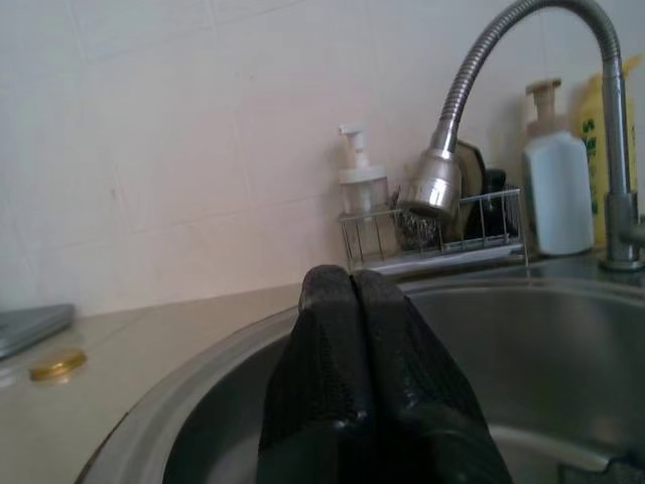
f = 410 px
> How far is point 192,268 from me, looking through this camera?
About 57.8 cm
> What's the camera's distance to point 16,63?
About 55.2 cm
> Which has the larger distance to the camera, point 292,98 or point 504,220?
Point 292,98
